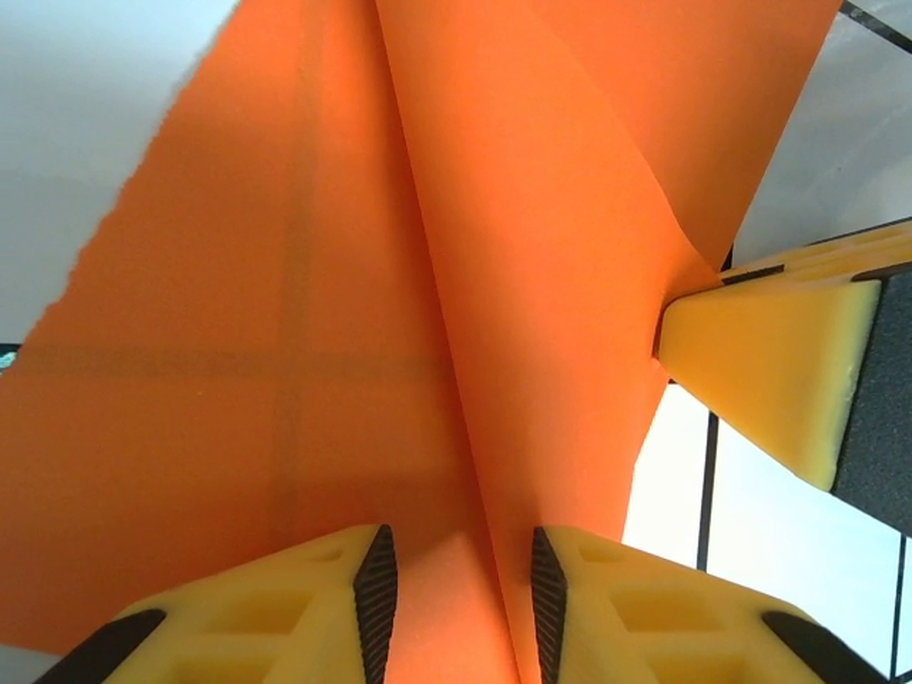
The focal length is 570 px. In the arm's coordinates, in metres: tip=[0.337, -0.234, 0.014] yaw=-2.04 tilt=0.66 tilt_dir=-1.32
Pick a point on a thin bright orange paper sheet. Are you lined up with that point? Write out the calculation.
Thin bright orange paper sheet: at (372, 288)
Going straight down, the gripper lands at: (441, 536)
Gap right in the picture ≈ -0.013 m
Gap up in the picture ≈ 0.044 m
Picture right, in the arm's axes = (cos(yaw), sin(yaw)) = (cos(-2.04), sin(-2.04)) = (-0.452, -0.892)
Picture up, in the arm's axes = (-sin(yaw), cos(yaw)) = (0.892, -0.452)
Move = gap right · picture right + gap up · picture up = -0.013 · (-0.452, -0.892) + 0.044 · (0.892, -0.452) = (0.045, -0.008) m
Goal = tip + move = (0.337, -0.234) + (0.045, -0.008) = (0.382, -0.242) m
Distance to move = √(0.045² + (-0.008)²) = 0.046 m
Lined up (within 0.02 m)? 0.046 ≥ 0.02, so no
